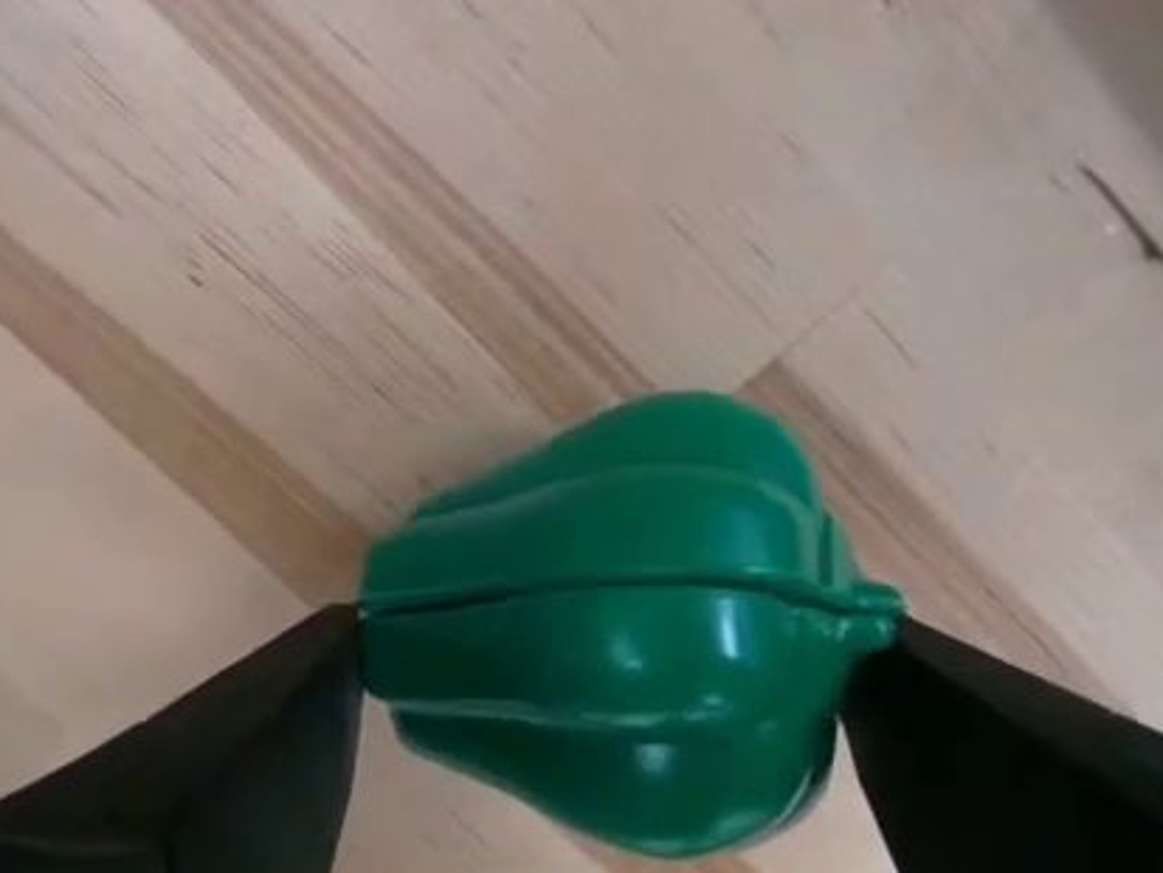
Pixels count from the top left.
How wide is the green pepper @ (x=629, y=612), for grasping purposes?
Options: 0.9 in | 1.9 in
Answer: 1.9 in
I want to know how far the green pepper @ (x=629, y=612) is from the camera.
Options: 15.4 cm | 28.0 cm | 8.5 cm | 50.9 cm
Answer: 8.5 cm
